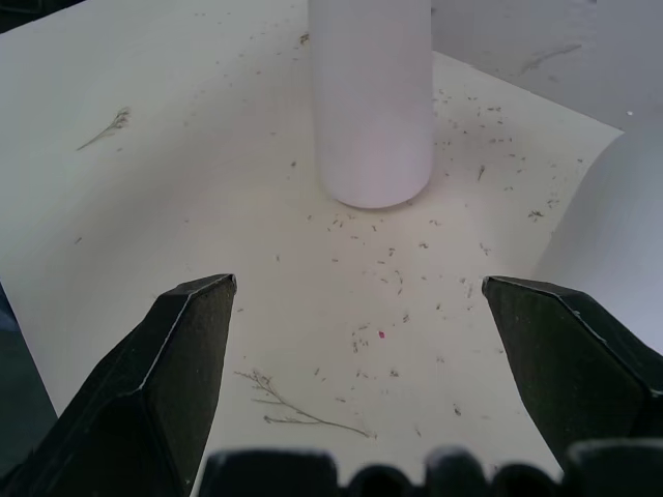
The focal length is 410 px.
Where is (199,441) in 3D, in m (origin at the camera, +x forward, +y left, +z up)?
(0.075, 0.023, -0.035)

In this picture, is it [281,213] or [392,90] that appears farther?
[281,213]

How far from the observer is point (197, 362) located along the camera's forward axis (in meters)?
0.08

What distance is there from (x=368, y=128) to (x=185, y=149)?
17.8 cm

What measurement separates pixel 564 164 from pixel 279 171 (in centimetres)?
21.0

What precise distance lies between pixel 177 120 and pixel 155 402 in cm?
35.2

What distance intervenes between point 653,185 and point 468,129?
0.21 m

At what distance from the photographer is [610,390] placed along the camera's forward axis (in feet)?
0.21

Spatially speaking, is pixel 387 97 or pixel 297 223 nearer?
pixel 387 97

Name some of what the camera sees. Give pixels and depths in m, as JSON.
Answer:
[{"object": "dry sprig", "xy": [296, 410], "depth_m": 0.208}]

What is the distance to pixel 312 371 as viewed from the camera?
0.22 meters

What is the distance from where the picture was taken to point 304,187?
0.987 feet

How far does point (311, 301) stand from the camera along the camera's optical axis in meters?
0.24

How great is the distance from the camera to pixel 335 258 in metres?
0.26

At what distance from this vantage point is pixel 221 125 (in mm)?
356

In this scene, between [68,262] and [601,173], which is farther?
[68,262]

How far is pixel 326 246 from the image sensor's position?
0.27m

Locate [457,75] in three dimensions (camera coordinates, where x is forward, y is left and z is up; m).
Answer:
(0.369, -0.120, 0.158)
